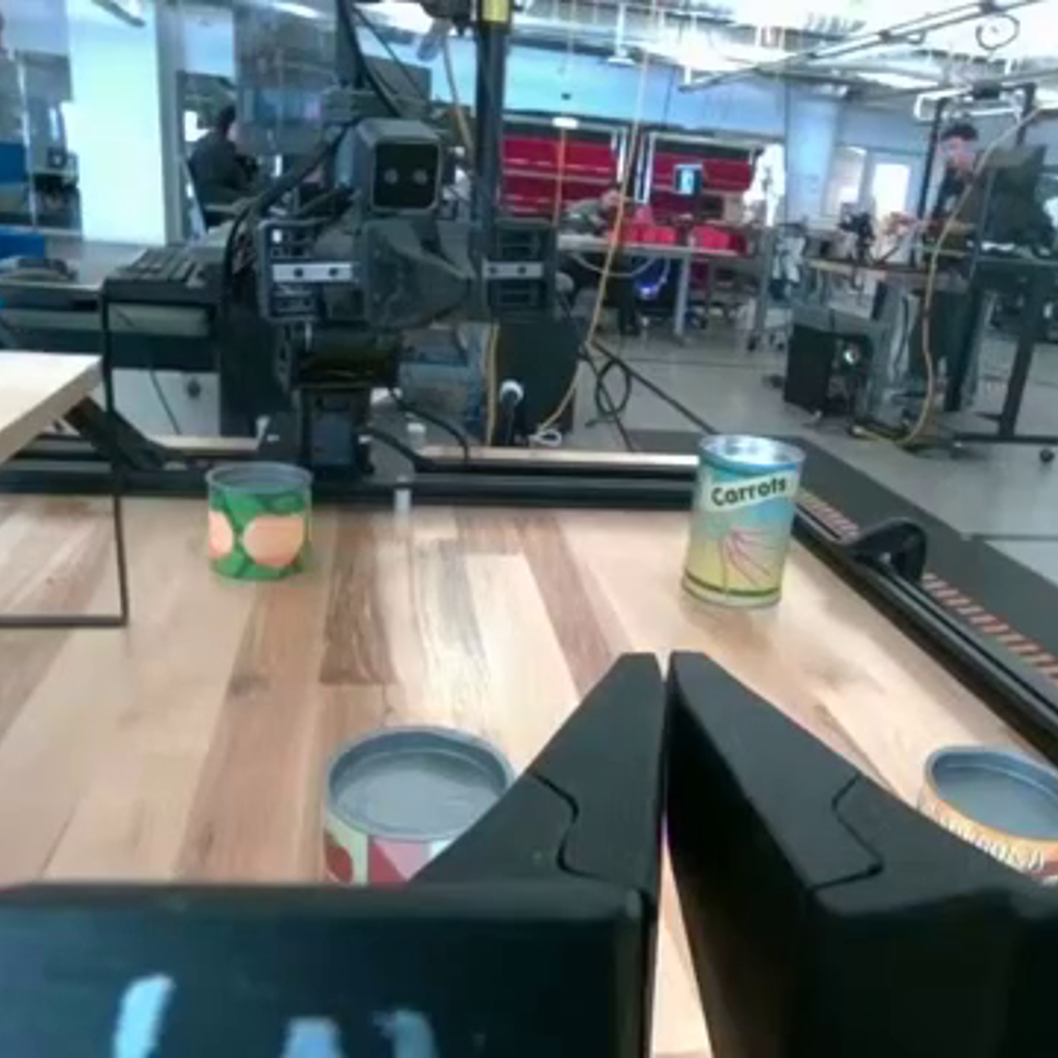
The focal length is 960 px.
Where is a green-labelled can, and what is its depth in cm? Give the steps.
Location: (257, 495)
Opposite edges: (258, 462), (258, 577)
Apparent size = 577 - 462 = 115 px
True size ≈ 7.6 cm
Depth = focal length * true size / apparent size = 960 * 7.6 / 115 = 63.4 cm
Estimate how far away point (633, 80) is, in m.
4.65
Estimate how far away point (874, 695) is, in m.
0.53
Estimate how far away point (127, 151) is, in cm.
365.2
